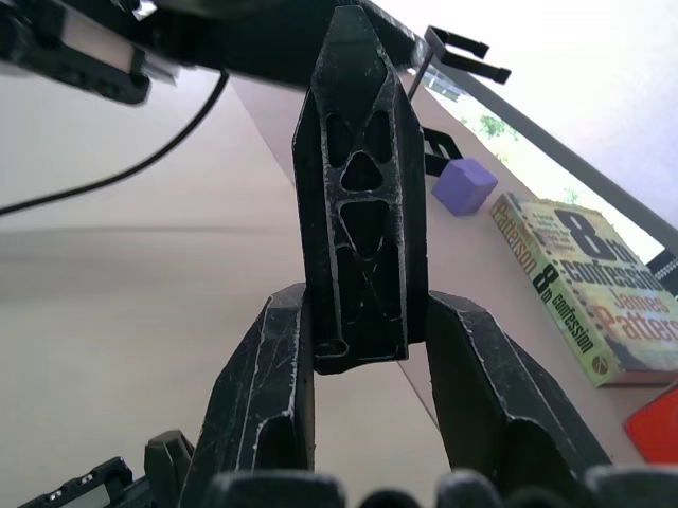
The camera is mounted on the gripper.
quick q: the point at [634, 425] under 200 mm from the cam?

No.

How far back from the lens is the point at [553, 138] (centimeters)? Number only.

70.3

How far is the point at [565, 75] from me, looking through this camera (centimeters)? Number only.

67.9

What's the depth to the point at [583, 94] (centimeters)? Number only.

66.2

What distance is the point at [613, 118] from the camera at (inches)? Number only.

24.9

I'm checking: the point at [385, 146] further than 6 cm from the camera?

Yes.

